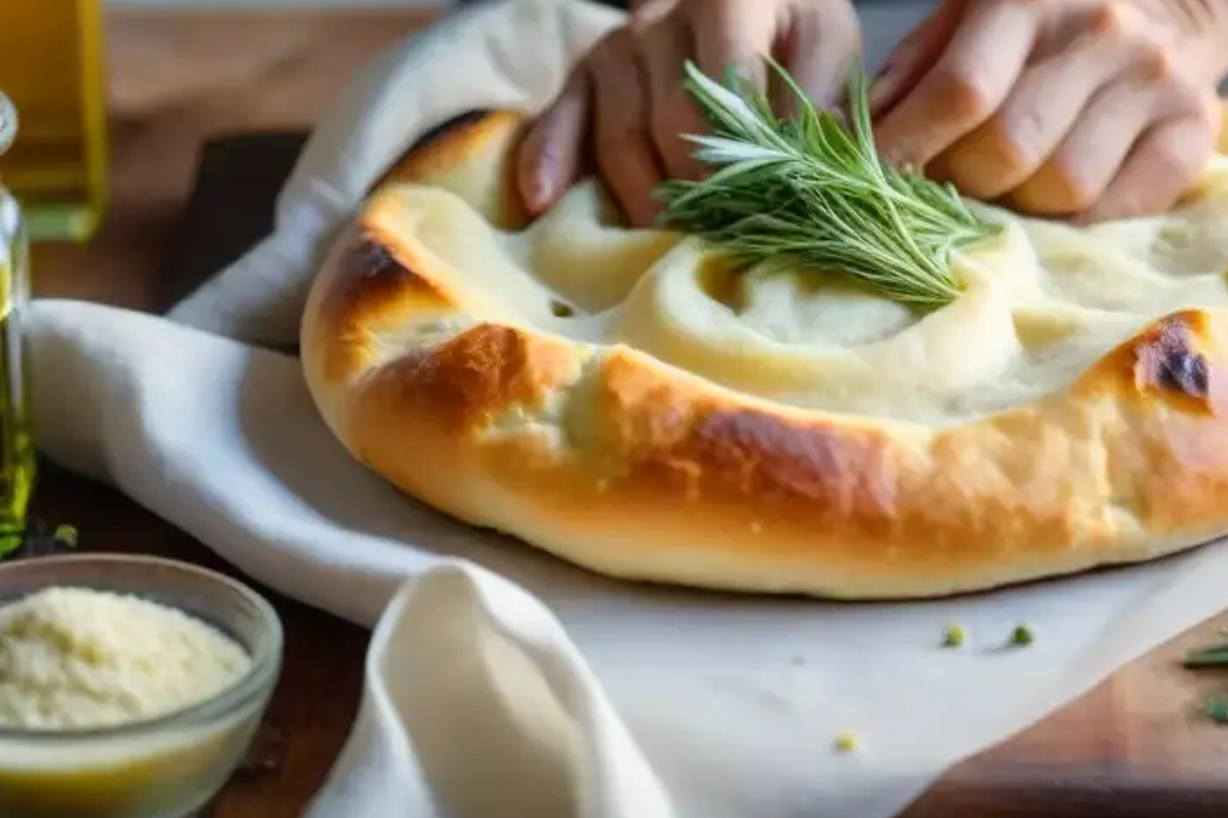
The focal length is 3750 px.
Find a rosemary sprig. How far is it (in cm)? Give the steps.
Pixel: (820, 194)
Edges: (691, 136), (957, 275)
Size in pixels = sqrt((957 - 691)^2 + (275 - 136)^2) = 300 px
Actual size ≈ 9.3 cm
Depth = focal length * actual size / size in pixels = 3750 * 9.3 / 300 = 116.2 cm
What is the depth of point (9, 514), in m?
1.11
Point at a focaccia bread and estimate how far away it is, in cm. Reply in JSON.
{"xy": [879, 387], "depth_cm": 109.6}
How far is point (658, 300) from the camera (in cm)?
113.4
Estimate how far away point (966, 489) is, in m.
1.06
